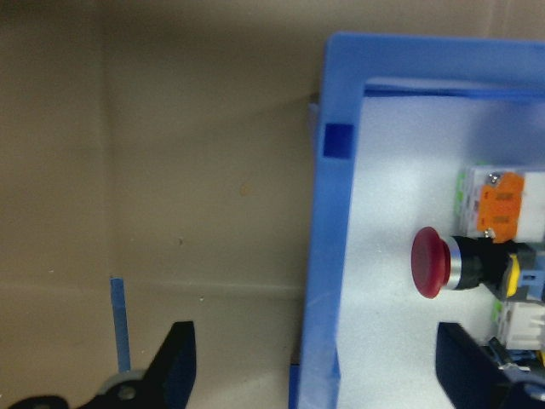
Q1. From where this photo was taken, how far away is the surface at column 143, row 136 in mm? No need to be exact. Digits only.
A1. 258

Q2. From where this photo was taken, how far away is the surface at column 321, row 130 in mm? No need to be exact. Digits only.
A2. 116

Q3. From where this photo was taken, how far away is the surface at column 450, row 103 in mm? No need to be exact. Digits only.
A3. 222

Q4. From where this photo was taken, how far away is the surface at column 439, row 343 in mm? No need to be exact. Digits only.
A4. 138

Q5. From where this photo was taken, how far away is the surface at column 11, row 129 in mm? No need to be exact. Digits only.
A5. 261

Q6. From where this photo was taken, how far away is the surface at column 382, row 250 in mm? No need to be exact. Digits only.
A6. 243

